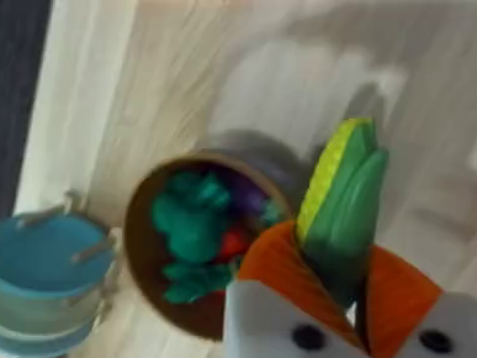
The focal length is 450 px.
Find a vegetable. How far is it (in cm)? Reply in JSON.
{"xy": [344, 204], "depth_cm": 17.6}
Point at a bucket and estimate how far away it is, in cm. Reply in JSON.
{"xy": [137, 241], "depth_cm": 33.8}
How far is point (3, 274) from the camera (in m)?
0.378
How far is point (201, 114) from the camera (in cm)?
38.7
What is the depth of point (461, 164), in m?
0.316
